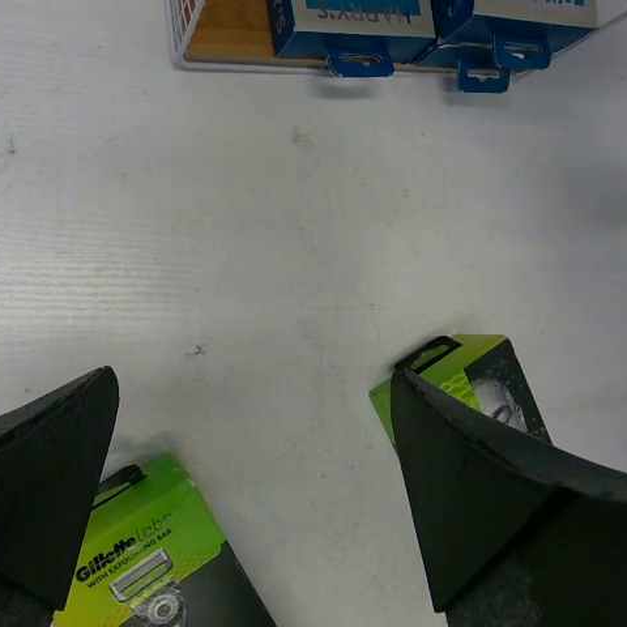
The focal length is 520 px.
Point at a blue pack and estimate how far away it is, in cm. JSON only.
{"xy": [363, 35], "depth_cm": 33.8}
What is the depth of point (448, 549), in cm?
10.1
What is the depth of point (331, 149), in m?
0.381
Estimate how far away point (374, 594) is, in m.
0.391
